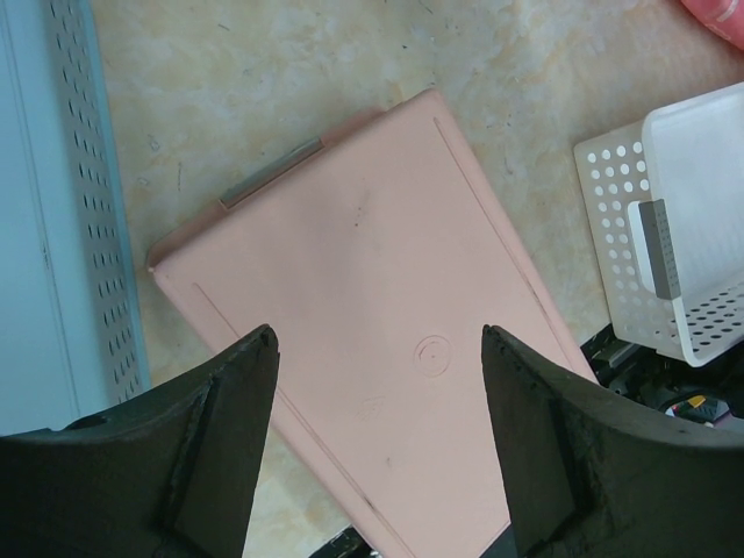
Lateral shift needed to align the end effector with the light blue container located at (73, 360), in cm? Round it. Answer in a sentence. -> Compared with the fingertips, the light blue container located at (73, 360) sits off to the side by 14 cm left.
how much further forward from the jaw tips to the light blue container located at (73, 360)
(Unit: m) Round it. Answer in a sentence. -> Ignoring sideways offset, the light blue container located at (73, 360) is ahead of the fingertips along the tool axis by 0.02 m.
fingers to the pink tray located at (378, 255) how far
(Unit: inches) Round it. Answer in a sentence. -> The distance separating the pink tray located at (378, 255) from the fingertips is 4 in.
